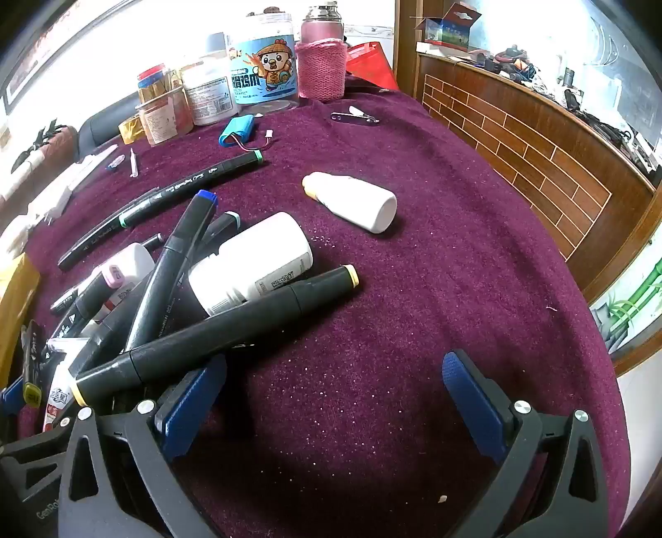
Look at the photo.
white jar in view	true
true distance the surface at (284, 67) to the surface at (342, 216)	27.9 cm
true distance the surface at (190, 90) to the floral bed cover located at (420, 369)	can't see any floral bed cover
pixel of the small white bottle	(351, 202)
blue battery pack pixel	(235, 130)
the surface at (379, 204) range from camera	13.6 cm
